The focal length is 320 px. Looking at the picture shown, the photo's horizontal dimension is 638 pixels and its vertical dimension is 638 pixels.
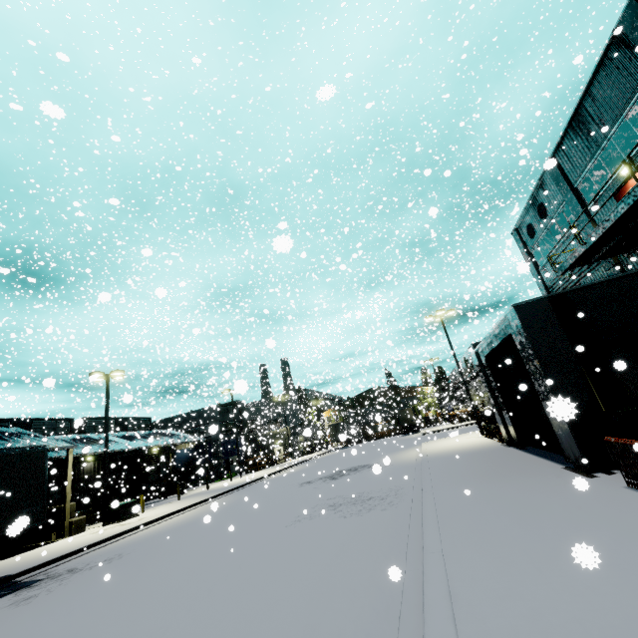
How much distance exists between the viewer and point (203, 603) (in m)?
6.46

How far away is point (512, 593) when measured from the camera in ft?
13.3

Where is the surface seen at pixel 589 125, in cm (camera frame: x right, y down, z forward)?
(1338, -959, 1577)

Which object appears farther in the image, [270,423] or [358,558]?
[270,423]

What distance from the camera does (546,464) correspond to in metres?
10.5

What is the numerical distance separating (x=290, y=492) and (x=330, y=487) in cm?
285

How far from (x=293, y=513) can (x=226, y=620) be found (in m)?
7.76

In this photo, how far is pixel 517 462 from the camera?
11781 millimetres

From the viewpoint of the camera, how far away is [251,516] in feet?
46.5

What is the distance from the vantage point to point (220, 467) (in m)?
44.9

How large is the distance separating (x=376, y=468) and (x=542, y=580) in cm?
253

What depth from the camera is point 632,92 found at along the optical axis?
13086 millimetres

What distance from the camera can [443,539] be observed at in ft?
20.5

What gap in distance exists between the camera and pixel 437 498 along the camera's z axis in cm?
926

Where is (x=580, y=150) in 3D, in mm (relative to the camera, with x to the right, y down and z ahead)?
(13830, -8930, 16859)

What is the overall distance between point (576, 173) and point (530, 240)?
7755 mm

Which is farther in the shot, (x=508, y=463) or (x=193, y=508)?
(x=193, y=508)

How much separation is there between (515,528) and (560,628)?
3.06 m

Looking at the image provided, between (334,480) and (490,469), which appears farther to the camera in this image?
(334,480)

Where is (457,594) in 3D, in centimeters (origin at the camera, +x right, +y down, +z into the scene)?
(187, 373, 431)

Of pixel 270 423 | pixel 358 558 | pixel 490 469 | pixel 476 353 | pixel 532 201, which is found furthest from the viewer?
pixel 270 423

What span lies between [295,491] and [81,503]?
25.3 m

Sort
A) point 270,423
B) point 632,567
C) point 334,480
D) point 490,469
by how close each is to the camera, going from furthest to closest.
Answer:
point 270,423
point 334,480
point 490,469
point 632,567
